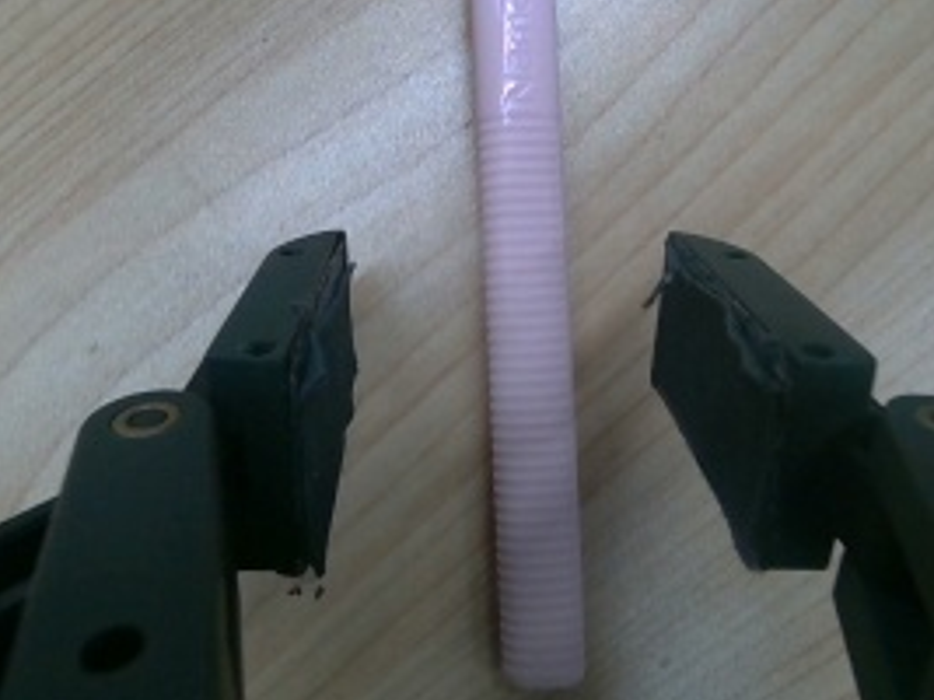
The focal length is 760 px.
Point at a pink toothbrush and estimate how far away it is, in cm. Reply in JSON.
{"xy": [515, 103], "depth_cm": 11.5}
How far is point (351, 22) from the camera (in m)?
0.123
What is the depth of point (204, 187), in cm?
12.0
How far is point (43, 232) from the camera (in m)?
0.119
